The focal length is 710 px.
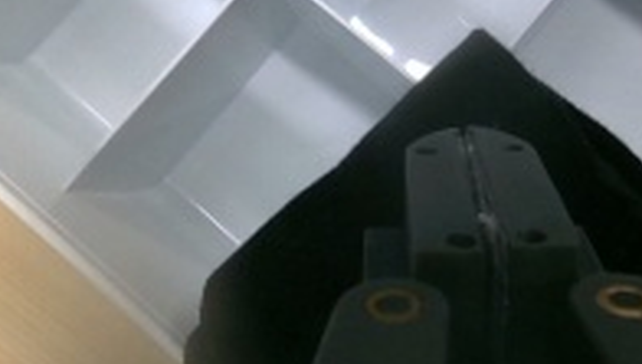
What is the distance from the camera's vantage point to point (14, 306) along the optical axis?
24.1 centimetres

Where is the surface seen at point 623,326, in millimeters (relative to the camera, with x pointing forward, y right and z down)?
(64, 28, 13)

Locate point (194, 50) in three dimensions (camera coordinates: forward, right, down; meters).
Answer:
(0.181, -0.031, -0.033)

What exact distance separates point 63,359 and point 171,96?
0.101m

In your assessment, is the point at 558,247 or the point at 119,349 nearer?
the point at 558,247

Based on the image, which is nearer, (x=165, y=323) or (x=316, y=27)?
(x=165, y=323)

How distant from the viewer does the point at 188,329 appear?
0.159 metres

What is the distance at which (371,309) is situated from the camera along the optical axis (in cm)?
6.9

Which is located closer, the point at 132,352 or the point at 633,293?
the point at 633,293

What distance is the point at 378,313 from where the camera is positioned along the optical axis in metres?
0.069

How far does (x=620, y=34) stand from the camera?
0.714 feet

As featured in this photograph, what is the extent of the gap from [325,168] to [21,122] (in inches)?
3.40

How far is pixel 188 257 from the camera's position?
19.9 cm

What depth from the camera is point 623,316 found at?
65mm

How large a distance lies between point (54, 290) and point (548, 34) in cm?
17.8

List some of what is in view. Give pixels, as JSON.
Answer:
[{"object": "cloth", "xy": [276, 280]}]

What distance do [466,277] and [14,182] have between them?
0.395 ft

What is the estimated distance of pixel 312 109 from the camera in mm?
227
